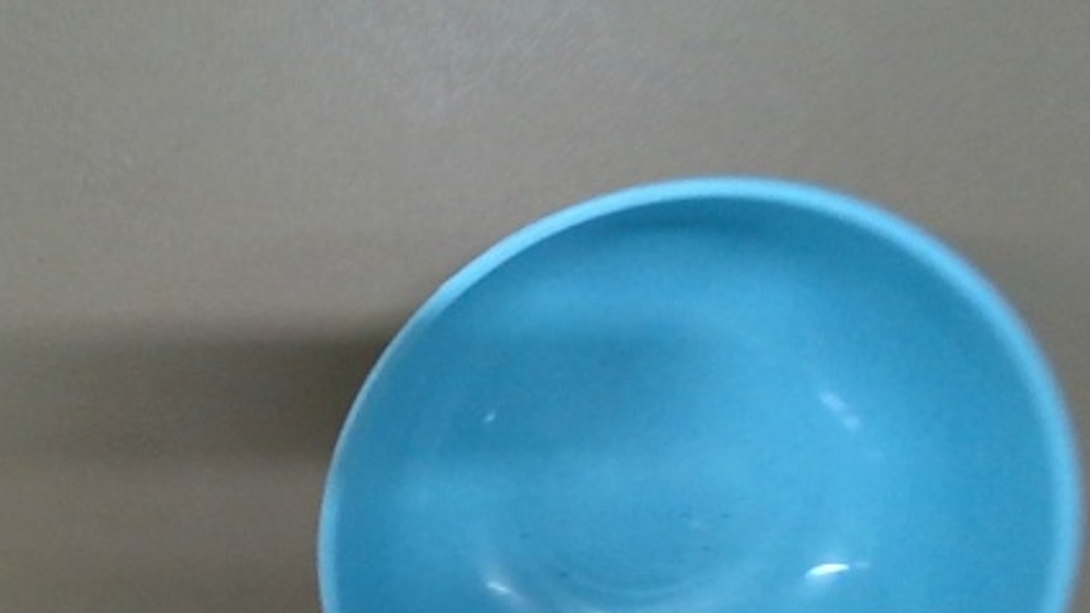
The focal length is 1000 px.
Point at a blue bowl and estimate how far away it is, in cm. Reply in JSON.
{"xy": [704, 483], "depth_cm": 21.7}
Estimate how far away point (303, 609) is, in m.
0.236
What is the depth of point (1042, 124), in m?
0.210
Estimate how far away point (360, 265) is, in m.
0.217
